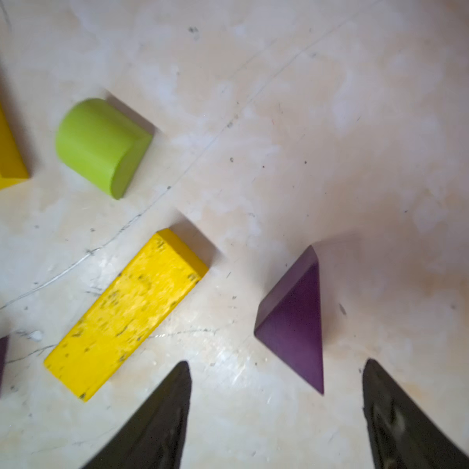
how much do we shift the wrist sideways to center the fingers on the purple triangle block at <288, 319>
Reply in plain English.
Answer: The side offset from the fingertips to the purple triangle block at <288, 319> works out to 7 mm to the right.
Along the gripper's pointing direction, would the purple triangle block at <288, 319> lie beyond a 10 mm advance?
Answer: Yep
